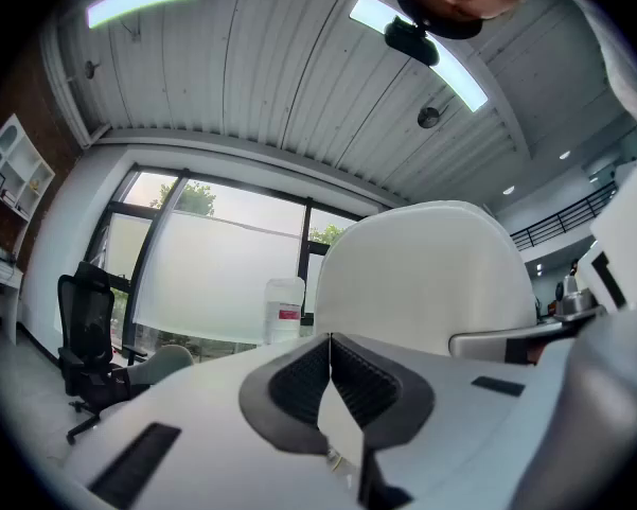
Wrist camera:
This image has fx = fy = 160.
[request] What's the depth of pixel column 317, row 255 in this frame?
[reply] ~1.89m
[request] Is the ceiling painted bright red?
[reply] No, it's whitish grey.
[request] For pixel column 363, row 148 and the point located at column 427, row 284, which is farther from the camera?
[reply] Pixel column 363, row 148
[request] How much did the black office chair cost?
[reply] Can't tell from the photo.
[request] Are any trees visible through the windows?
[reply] Yes, green trees can be seen outside.
